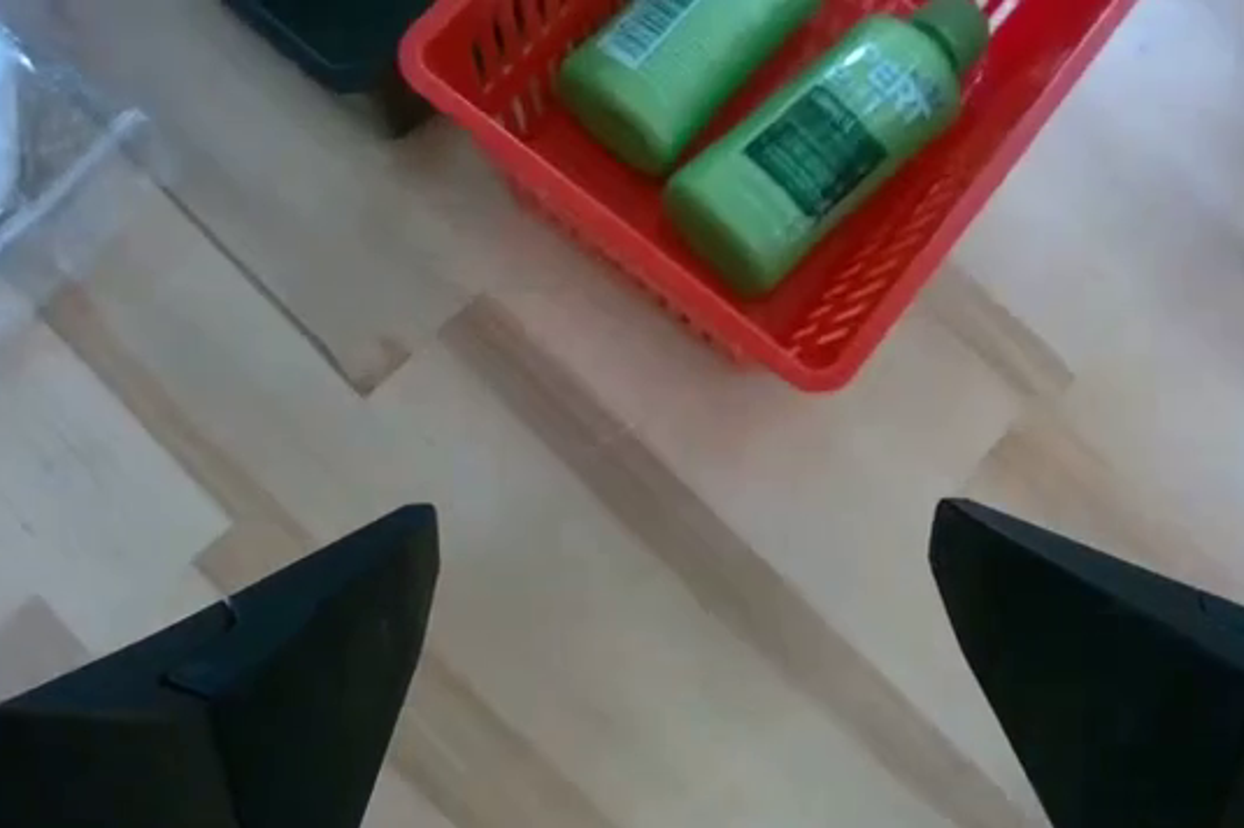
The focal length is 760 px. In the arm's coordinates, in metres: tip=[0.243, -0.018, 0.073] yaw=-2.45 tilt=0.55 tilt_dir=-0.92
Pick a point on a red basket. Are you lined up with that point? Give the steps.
Red basket: at (487, 47)
Where the gripper would land: (660, 553)
Error right in the image ≈ -0.041 m
Error up in the image ≈ 0.110 m
Image right, in the arm's axes = (cos(yaw), sin(yaw)) = (cos(-2.45), sin(-2.45)) = (-0.770, -0.638)
Image up, in the arm's axes = (-sin(yaw), cos(yaw)) = (0.638, -0.770)
Move = error right · image right + error up · image up = -0.041 · (-0.770, -0.638) + 0.110 · (0.638, -0.770) = (0.102, -0.059) m
New position = tip + move = (0.243, -0.018) + (0.102, -0.059) = (0.345, -0.077) m
Length of the move = √(0.102² + (-0.059)²) = 0.118 m
Lined up (within 0.02 m)? 0.118 ≥ 0.02, so no
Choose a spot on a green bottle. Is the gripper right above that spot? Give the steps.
Green bottle: at (770, 187)
Where the gripper would land: (660, 553)
Error right in the image ≈ 0.025 m
Error up in the image ≈ 0.087 m
Image right, in the arm's axes = (cos(yaw), sin(yaw)) = (cos(-2.45), sin(-2.45)) = (-0.770, -0.638)
Image up, in the arm's axes = (-sin(yaw), cos(yaw)) = (0.638, -0.770)
Move = error right · image right + error up · image up = 0.025 · (-0.770, -0.638) + 0.087 · (0.638, -0.770) = (0.036, -0.083) m
New position = tip + move = (0.243, -0.018) + (0.036, -0.083) = (0.279, -0.101) m
Length of the move = √(0.036² + (-0.083)²) = 0.090 m
Lined up (within 0.02 m)? 0.090 ≥ 0.02, so no
